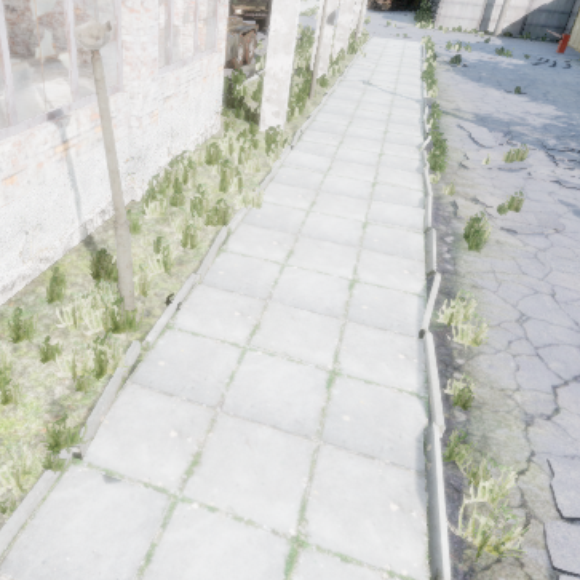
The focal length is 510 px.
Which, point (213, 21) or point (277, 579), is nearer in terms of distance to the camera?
point (277, 579)

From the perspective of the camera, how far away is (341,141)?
12.9 m

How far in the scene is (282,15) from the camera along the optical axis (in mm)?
11410

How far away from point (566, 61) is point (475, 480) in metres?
30.8

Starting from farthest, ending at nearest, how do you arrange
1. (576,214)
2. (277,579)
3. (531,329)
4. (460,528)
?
(576,214) → (531,329) → (460,528) → (277,579)

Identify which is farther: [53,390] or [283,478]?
[53,390]

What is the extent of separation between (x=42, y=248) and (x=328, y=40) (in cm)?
1492

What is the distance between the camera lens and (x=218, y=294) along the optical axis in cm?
671

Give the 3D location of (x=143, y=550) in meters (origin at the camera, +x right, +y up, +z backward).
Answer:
(-1.11, -1.91, -3.82)

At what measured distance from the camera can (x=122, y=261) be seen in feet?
18.0

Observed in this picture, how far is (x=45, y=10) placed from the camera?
455 inches

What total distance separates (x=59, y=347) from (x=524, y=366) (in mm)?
5324

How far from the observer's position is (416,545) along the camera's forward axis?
14.3ft

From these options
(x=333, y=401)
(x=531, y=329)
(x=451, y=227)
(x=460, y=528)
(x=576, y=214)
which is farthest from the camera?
(x=576, y=214)

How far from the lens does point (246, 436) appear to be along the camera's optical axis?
193 inches

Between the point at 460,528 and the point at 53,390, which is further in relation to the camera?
the point at 53,390

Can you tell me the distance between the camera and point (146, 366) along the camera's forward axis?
5.43 metres

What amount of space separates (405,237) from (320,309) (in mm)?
2802

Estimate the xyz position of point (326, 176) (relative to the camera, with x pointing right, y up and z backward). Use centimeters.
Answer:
(71, 241, -1076)

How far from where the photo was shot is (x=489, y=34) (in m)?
38.3

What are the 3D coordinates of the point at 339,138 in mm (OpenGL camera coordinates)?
(1197, 3925, -13122)

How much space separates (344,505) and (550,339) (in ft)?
12.8

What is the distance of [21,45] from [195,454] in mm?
12532
